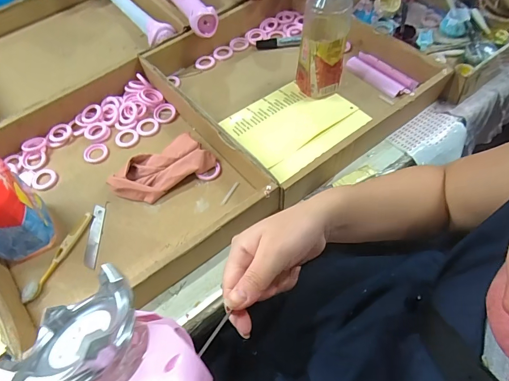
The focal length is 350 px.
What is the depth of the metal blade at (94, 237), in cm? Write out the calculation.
Edges: (100, 205), (88, 268)
True span ≈ 8.8 cm
Span in pixels = sqrt((100 - 88)^2 + (268 - 205)^2) = 64 px
Distance = focal length * true span / span in pixels = 350 * 8.8 / 64 = 48.1 cm
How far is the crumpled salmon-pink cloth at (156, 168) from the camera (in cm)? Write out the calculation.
Edges: (116, 194), (201, 145)
True span ≈ 14.4 cm
Span in pixels = sqrt((201 - 116)^2 + (194 - 145)^2) = 98 px
Distance = focal length * true span / span in pixels = 350 * 14.4 / 98 = 51.4 cm
